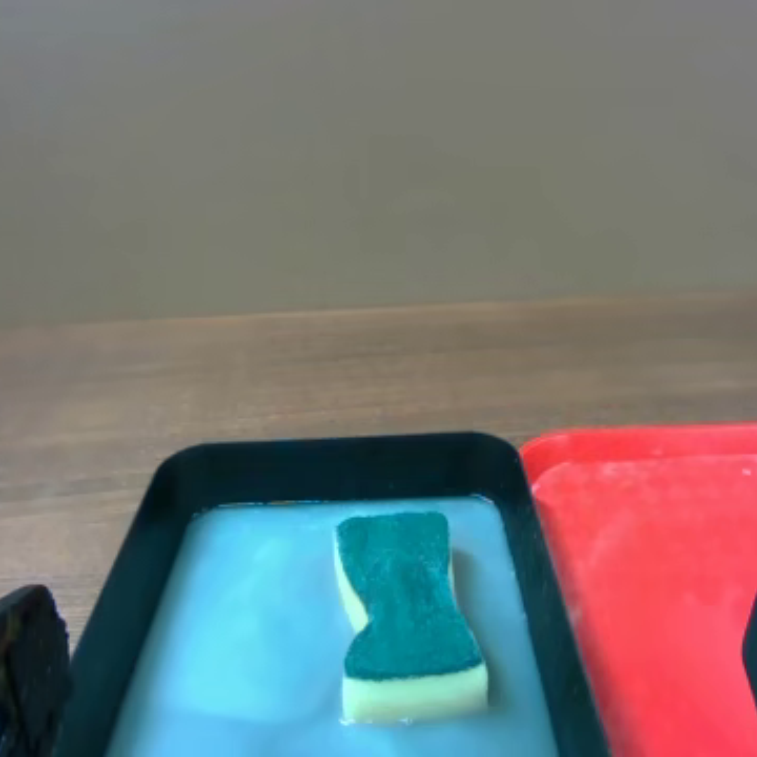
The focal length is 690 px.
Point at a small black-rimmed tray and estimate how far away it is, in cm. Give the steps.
Location: (217, 633)
Edge pixels: (101, 595), (560, 595)
Span in pixels = 560 - 101 = 459 px
Real span ≈ 18.9 cm
Distance from the camera = focal length · real span / span in pixels = 690 · 18.9 / 459 = 28.4 cm
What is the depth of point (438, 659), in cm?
25.6
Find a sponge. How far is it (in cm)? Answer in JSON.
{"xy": [417, 676], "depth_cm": 25.1}
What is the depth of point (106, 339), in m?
0.577
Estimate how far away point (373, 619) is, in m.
0.273
